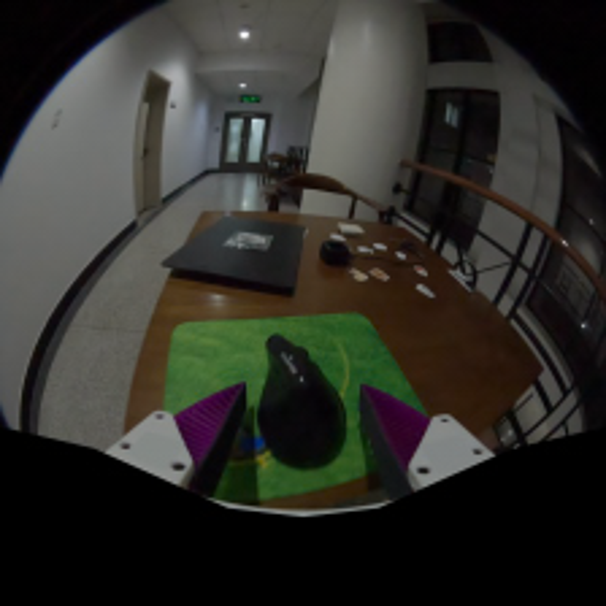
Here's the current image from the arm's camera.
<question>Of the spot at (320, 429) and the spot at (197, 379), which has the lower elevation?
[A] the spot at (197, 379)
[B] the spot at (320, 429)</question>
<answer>A</answer>
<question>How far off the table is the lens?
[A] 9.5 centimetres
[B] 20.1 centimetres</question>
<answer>B</answer>
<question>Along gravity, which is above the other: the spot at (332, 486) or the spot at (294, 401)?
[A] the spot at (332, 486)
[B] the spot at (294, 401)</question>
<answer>B</answer>
